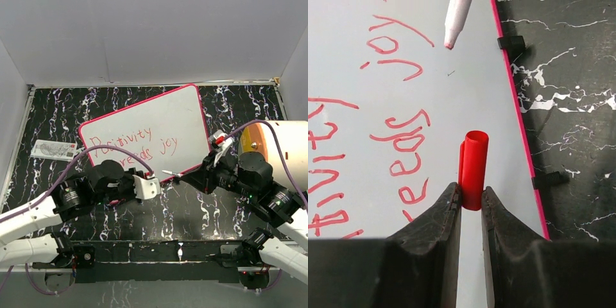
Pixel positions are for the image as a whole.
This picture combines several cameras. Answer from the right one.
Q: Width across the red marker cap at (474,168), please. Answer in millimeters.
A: 13 mm
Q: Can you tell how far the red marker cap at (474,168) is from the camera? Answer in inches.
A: 5 in
